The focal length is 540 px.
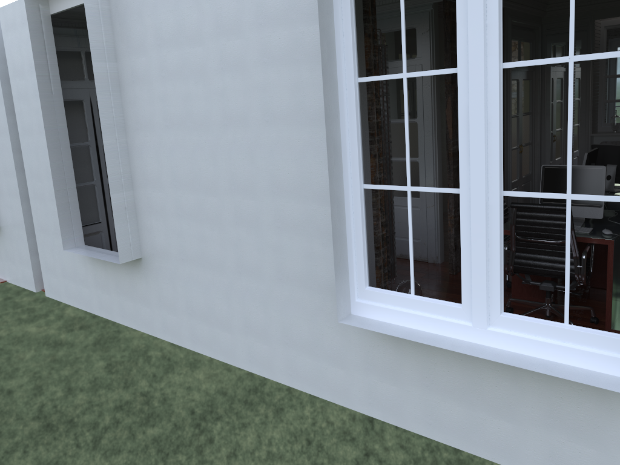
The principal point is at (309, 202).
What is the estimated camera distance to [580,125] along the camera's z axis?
7.20m

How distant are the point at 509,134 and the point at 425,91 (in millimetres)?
1512

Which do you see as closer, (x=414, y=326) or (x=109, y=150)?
(x=414, y=326)

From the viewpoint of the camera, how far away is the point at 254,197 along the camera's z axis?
3.50 m

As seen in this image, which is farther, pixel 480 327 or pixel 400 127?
pixel 400 127

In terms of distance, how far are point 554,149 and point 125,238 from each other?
6.64 meters

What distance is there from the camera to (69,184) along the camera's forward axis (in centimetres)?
494

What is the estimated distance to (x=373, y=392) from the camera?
10.4 feet

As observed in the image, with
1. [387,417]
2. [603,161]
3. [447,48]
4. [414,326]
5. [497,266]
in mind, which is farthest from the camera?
[603,161]

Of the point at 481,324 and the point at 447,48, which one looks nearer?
the point at 481,324

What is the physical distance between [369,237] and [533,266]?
1278mm

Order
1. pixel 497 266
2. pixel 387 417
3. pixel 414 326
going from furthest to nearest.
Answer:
pixel 387 417
pixel 414 326
pixel 497 266

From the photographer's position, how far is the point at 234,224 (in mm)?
3683

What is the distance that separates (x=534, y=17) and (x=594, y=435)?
6.00 meters

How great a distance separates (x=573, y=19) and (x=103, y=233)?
17.2 feet

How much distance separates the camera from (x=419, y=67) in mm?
5704

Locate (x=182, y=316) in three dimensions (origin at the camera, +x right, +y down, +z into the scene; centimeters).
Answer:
(-102, 91, 428)

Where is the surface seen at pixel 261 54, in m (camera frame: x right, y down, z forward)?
(-0.29, -0.89, 3.24)

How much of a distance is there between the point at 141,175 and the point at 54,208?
5.40 feet

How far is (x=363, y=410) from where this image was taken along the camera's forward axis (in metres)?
3.24

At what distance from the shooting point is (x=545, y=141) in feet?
24.7

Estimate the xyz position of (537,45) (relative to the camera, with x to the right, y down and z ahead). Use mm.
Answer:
(3070, -2112, 7220)

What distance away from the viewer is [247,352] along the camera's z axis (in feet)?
12.6
